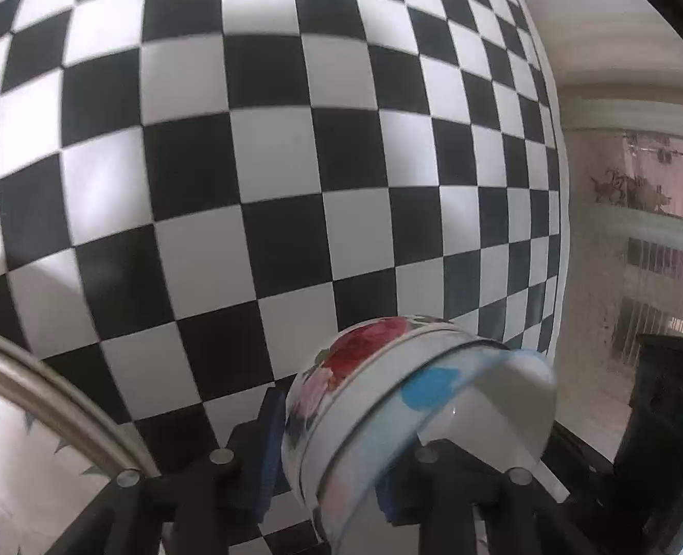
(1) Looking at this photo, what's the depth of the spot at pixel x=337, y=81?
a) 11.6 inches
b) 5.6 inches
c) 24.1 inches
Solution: b
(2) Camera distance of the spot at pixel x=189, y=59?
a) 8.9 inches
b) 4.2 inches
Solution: b
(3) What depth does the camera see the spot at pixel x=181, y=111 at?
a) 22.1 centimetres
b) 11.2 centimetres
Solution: b
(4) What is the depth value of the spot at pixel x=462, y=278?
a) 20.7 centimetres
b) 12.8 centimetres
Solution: a
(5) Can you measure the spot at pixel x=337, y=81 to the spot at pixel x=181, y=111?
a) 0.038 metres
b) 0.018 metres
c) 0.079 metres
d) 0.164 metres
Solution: c
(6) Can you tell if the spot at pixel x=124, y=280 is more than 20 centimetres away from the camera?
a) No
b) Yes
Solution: a
